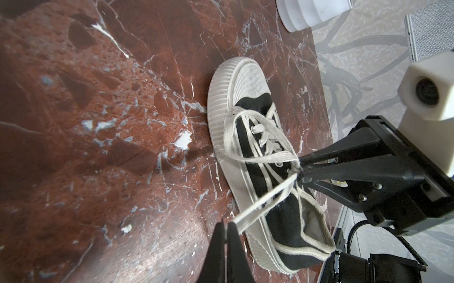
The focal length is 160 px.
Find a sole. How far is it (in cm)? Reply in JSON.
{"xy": [220, 102], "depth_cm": 16.0}
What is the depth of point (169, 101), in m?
0.150
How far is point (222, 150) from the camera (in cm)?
16.7
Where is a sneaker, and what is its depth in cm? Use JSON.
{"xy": [281, 217], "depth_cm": 15.3}
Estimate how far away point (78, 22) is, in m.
0.109
